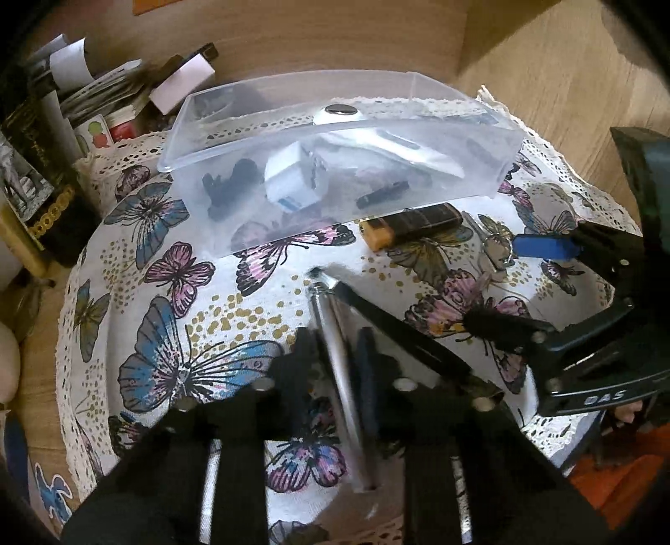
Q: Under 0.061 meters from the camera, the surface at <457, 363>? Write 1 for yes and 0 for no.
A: 0
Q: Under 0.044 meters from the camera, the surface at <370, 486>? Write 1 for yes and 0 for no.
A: 0
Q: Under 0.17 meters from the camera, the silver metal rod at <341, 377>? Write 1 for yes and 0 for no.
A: 1
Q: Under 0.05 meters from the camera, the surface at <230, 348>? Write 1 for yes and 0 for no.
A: 0
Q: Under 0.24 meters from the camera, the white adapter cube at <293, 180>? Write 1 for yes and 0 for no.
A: 1
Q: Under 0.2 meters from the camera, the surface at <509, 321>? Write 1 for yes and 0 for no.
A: 1
